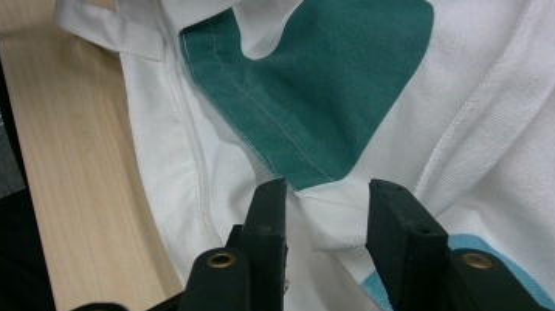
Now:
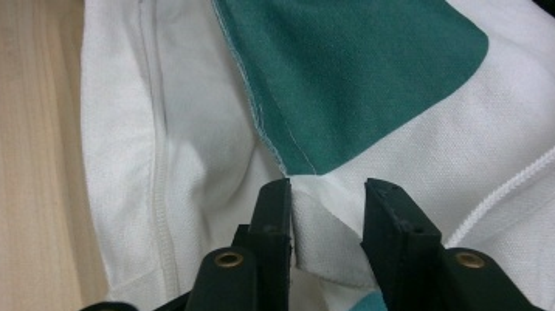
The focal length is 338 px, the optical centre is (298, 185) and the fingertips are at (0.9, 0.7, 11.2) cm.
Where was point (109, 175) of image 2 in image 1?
[167, 204]
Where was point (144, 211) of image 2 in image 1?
[197, 224]
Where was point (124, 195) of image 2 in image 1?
[181, 217]
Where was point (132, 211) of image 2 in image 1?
[188, 226]
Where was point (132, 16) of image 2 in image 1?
[160, 75]
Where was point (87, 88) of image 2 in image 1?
[138, 142]
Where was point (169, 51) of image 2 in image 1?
[194, 95]
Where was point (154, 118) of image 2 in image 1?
[192, 151]
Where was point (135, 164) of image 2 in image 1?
[185, 191]
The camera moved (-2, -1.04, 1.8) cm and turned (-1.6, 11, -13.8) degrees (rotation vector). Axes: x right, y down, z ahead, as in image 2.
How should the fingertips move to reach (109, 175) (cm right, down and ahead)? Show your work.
Same point in image 1: (167, 204)
Lens distortion: small
Without the rotation = (167, 204) rotated by (1.6, -11, 13.8) degrees = (86, 153)
Shift in x = 86 - 109 = -23 px
Pixels from centre = 86 - 298 = -212 px
Depth = (focal length * move right - pixels from centre * move ahead) / shift = (338 * (-2) - (-212) * 1.8) / (-23) = (-676 - (-381.6)) / (-23) = -294.4 / (-23) = 12.8 cm
Right of the camera = (x - centre x) * depth / focal length = (109 - 298) * 12.8 / 338 = -7.2 cm
Down from the camera = (y - centre y) * depth / focal length = (175 - 185) * 12.8 / 338 = -0.4 cm
From the fingertips = (right, down, depth) - fingertips = (-7.2, -0.4, 12.8) - (0.9, 0.7, 11.2) = (-8.1, -1.1, 1.6) cm
Is that point where the fingertips would close? no
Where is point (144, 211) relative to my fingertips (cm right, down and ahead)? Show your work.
Same point in image 1: (197, 224)
Lens distortion: small
Without the rotation = (197, 224) rotated by (1.6, -11, 13.8) degrees = (116, 182)
Shift in y = 182 - 211 = -29 px
Pixels from centre = 182 - 185 = -3 px
Depth = (focal length * move down - pixels from centre * move ahead) / shift = (338 * (-1.04) - (-3) * 1.8) / (-29) = (-351.52 - (-5.4)) / (-29) = -346.12 / (-29) = 11.9 cm
Right of the camera = (x - centre x) * depth / focal length = (144 - 298) * 11.9 / 338 = -5.4 cm
Down from the camera = (y - centre y) * depth / focal length = (211 - 185) * 11.9 / 338 = 0.9 cm
From the fingertips = (right, down, depth) - fingertips = (-5.4, 0.9, 11.9) - (0.9, 0.7, 11.2) = (-6.3, 0.2, 0.7) cm
Is that point where the fingertips would close? no
